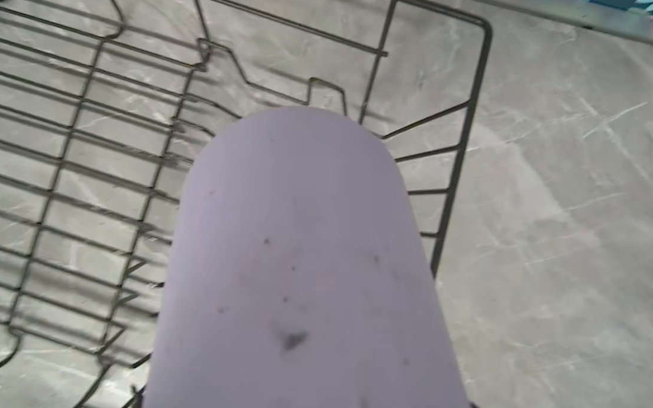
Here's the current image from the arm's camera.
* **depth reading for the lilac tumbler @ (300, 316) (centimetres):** 7
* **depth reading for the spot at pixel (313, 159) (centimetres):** 10
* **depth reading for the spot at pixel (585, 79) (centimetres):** 37
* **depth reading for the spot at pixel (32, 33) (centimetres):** 34
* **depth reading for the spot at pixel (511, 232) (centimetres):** 35
